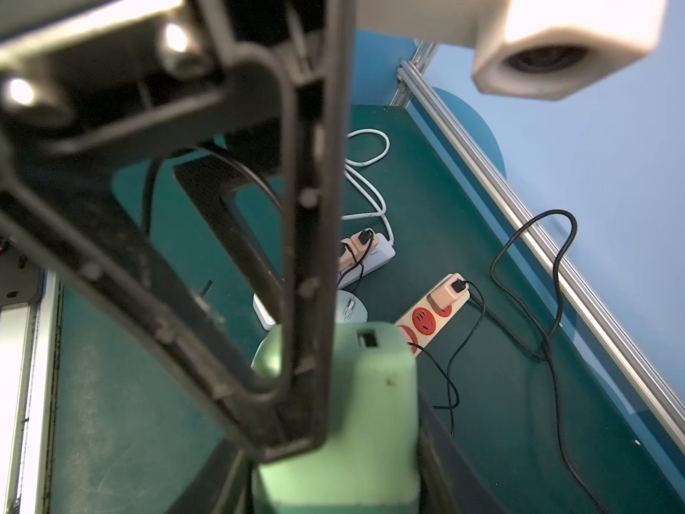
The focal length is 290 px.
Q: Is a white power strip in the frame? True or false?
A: True
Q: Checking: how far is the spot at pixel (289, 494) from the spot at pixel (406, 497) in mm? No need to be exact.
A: Approx. 30 mm
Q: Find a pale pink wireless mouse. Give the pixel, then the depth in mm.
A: I'd need a view that shows the pale pink wireless mouse, and this one doesn't.
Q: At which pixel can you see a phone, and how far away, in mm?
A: I don't see the phone anywhere in the frame.
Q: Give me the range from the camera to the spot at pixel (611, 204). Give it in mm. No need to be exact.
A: Approx. 494 mm
